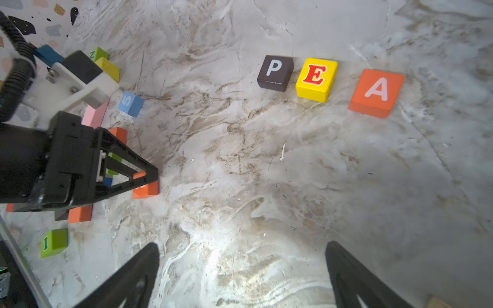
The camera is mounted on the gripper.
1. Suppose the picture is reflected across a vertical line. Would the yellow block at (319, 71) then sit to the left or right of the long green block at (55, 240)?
Left
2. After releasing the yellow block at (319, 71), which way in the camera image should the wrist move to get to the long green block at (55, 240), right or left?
Left
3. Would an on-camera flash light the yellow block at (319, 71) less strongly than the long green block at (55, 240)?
No
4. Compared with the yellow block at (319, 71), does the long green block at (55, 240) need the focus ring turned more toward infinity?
Yes
